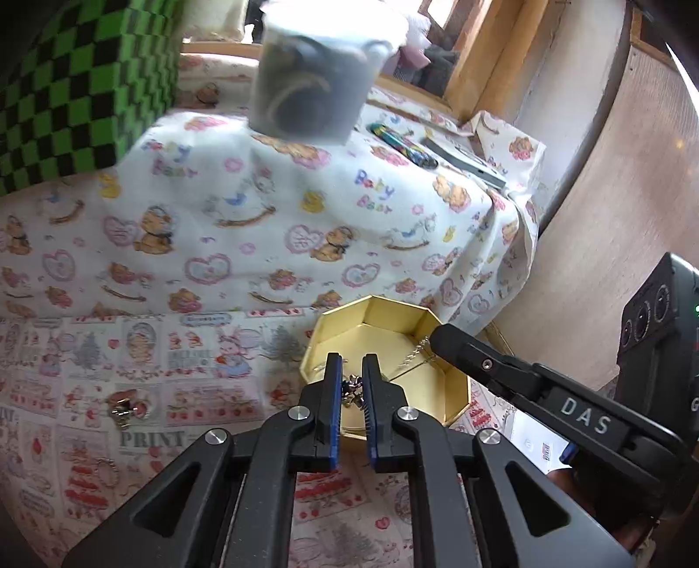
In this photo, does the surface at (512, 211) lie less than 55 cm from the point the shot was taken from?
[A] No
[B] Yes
B
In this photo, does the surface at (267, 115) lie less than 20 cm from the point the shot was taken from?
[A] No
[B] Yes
B
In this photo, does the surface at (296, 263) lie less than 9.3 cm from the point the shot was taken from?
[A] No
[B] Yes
A
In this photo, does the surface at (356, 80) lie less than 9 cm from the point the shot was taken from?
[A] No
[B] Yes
A
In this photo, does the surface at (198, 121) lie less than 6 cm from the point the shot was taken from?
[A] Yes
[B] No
B
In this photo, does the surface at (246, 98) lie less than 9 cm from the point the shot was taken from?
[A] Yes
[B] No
B
